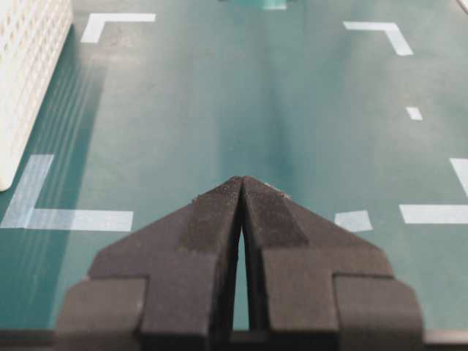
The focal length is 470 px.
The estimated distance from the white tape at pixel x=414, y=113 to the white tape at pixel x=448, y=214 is 5.1 inches.
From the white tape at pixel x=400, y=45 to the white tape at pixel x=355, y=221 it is 11.6 inches.
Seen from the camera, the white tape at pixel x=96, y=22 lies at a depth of 21.7 inches.
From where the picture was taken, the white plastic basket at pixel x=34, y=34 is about 15.6 inches away.
